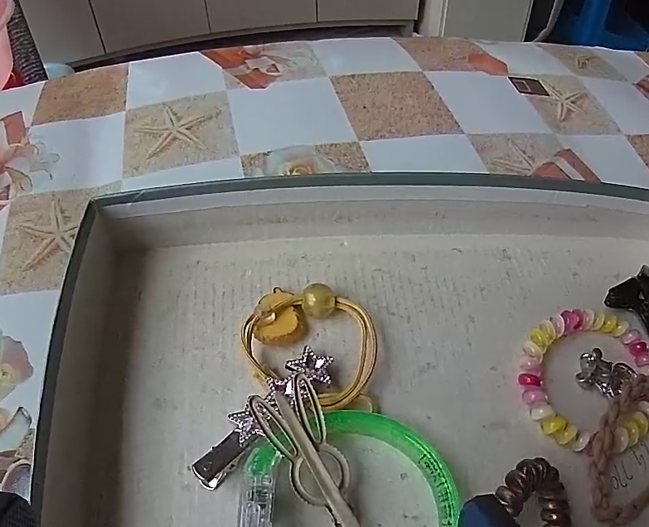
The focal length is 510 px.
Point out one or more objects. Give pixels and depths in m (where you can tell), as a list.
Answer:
- beige hair clip [316, 464]: 0.152 m
- shallow grey tray [67, 447]: 0.146 m
- yellow hair tie [365, 338]
- checked starfish cloth [158, 131]: 0.277 m
- green bangle [440, 497]

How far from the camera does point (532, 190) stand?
0.703 feet

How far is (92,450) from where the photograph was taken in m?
0.16

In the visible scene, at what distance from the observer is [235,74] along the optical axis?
12.38 inches

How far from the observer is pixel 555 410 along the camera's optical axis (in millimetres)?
181

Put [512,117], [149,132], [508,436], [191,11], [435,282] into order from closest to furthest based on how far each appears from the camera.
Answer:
[508,436]
[435,282]
[149,132]
[512,117]
[191,11]

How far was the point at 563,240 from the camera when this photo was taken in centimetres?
23.5

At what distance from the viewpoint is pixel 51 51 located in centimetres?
117.4

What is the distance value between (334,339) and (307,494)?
63 millimetres

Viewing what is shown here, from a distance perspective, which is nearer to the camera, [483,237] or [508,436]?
[508,436]

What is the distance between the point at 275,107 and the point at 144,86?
9.1 centimetres

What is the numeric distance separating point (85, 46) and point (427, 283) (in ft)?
4.41

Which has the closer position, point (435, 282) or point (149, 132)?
point (435, 282)

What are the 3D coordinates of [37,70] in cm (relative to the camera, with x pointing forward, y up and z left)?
(103.0, 49.4, 65.5)

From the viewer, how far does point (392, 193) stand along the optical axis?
0.699 ft

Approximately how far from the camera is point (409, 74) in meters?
0.32

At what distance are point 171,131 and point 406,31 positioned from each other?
1.33 m

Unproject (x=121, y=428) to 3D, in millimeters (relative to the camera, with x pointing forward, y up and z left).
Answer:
(171, -60, 75)
